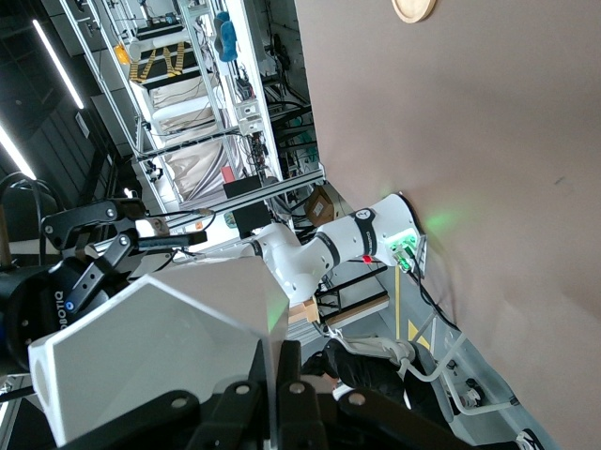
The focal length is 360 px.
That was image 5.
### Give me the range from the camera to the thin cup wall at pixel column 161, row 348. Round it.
~0.18 m.

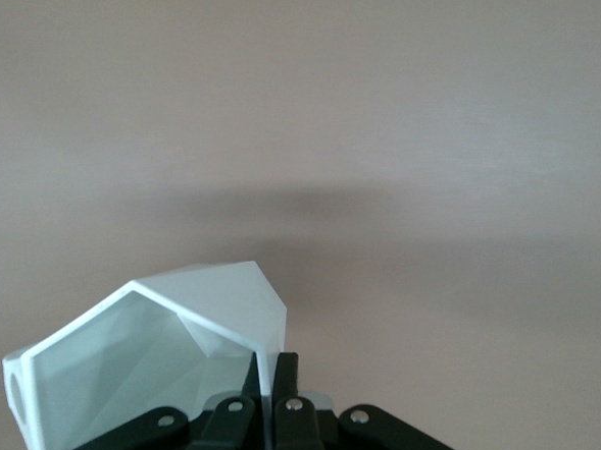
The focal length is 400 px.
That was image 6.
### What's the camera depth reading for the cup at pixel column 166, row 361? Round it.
~0.20 m.

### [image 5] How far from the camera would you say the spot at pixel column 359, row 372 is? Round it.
~2.12 m.

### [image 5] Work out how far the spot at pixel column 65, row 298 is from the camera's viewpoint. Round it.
~0.29 m.

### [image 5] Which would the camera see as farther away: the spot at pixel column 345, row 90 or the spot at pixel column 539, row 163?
The spot at pixel column 345, row 90.

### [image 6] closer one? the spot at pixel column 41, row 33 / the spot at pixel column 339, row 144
The spot at pixel column 339, row 144.

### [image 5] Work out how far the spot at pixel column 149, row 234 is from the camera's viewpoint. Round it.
~0.32 m.

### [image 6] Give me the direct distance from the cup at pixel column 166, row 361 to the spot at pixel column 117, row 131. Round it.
~0.30 m.

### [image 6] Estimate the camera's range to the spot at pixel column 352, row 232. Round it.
~0.37 m.

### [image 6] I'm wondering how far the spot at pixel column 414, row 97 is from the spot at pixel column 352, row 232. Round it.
~0.13 m.

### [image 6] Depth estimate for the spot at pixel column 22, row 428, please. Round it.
~0.15 m.

